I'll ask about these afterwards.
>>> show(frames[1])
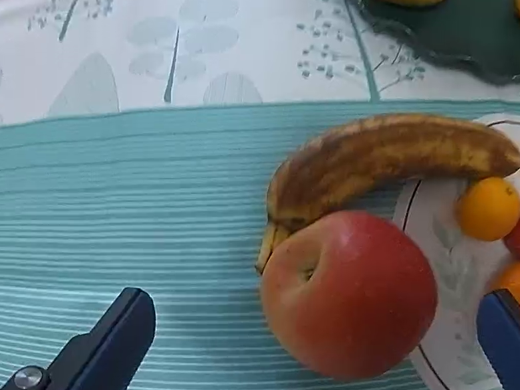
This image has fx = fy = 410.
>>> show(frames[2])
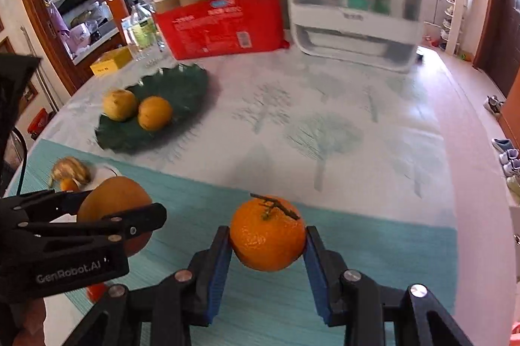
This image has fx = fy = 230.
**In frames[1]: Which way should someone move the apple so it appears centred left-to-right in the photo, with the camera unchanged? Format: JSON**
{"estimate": "left"}

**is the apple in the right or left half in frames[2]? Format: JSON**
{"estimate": "left"}

